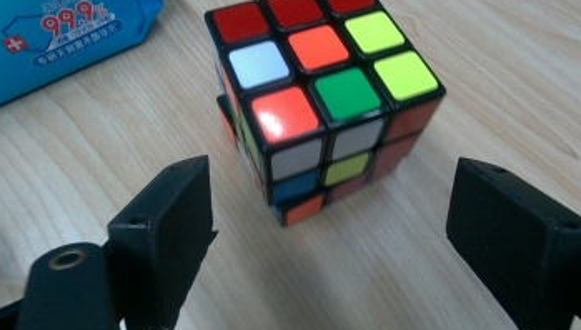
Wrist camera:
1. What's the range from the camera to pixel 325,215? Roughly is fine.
14 centimetres.
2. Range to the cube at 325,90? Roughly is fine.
10 centimetres.
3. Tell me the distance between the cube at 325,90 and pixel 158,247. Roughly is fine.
6 centimetres.
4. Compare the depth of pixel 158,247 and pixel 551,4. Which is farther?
Pixel 551,4.
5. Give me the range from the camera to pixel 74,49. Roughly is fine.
16 centimetres.
